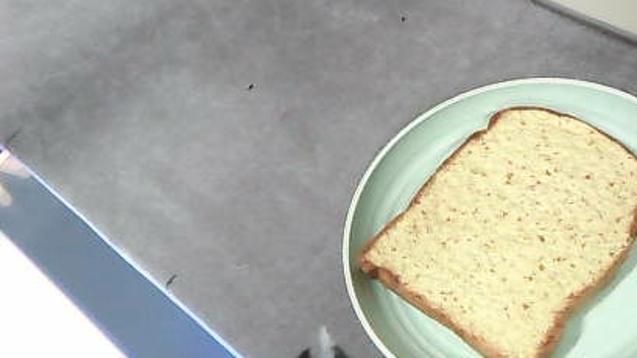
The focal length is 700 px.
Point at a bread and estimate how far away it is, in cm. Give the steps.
Position in the image: (524, 221)
Opposite edges: (445, 324), (588, 124)
Apparent span = √((588 - 445)² + (324 - 124)²) = 246 px
Real span ≈ 14.1 cm
Depth = focal length × real span / apparent span = 700 × 14.1 / 246 = 40.1 cm
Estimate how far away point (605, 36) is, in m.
0.442
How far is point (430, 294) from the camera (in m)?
0.377
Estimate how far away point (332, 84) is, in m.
0.495
